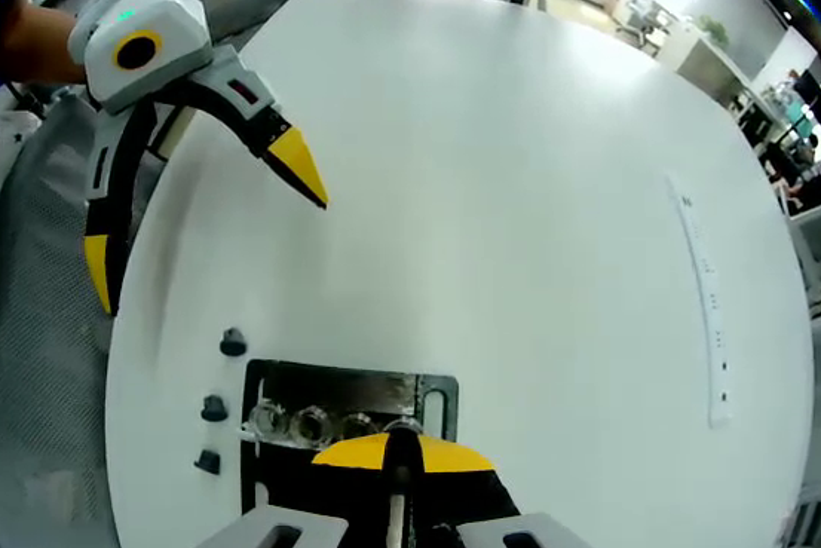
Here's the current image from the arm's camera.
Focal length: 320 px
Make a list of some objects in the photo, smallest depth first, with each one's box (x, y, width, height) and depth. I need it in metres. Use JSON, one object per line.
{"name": "black rubber stopper", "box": [194, 450, 27, 25], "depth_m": 0.162}
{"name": "black rubber stopper", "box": [200, 395, 29, 27], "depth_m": 0.171}
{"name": "black rubber stopper", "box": [220, 328, 28, 28], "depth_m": 0.186}

